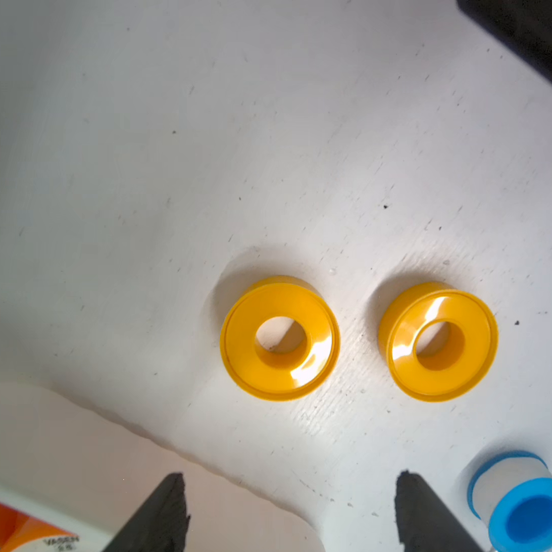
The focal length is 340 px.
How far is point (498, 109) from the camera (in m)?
0.155
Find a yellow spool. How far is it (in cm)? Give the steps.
Location: (437, 377)
Edges: (413, 397), (458, 290)
Size in pixels = √((458 − 413)² + (397 − 290)²) = 116 px
Real size ≈ 5.6 cm
Depth = focal length × real size / size in pixels = 340 × 5.6 / 116 = 16.4 cm
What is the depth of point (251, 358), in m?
0.163
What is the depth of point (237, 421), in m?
0.190
